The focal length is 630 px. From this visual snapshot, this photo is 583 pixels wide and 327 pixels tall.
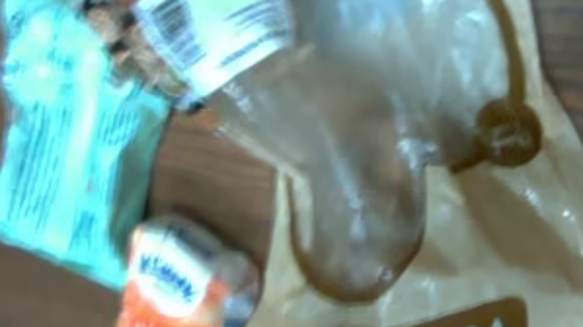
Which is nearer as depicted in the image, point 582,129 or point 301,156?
point 582,129

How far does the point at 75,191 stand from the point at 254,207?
77mm

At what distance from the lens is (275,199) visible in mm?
262

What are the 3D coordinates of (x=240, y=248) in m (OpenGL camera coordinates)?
(-0.022, -0.037, -0.275)

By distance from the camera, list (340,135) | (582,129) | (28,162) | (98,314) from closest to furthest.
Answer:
1. (582,129)
2. (340,135)
3. (28,162)
4. (98,314)

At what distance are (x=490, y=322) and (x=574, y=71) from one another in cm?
9.4

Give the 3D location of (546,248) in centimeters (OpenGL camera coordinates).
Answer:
(9.0, -3.0, -22.0)

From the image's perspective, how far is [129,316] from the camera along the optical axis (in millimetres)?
268

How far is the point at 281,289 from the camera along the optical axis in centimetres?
26.4

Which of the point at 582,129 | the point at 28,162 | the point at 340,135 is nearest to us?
the point at 582,129

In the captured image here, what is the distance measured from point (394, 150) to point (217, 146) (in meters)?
0.08

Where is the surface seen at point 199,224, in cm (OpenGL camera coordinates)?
(-4.0, -2.7, -28.0)

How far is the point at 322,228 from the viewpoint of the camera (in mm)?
254

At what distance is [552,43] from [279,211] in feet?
0.40

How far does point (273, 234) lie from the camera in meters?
0.27

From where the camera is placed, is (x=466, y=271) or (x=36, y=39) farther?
(x=36, y=39)

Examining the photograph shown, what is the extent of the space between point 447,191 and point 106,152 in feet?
0.46

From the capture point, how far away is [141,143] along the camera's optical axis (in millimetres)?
272

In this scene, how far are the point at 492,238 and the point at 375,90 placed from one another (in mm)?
68

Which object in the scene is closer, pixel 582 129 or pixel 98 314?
pixel 582 129

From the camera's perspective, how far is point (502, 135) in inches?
8.53

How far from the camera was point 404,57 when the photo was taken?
222mm

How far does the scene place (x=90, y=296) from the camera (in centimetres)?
32.0
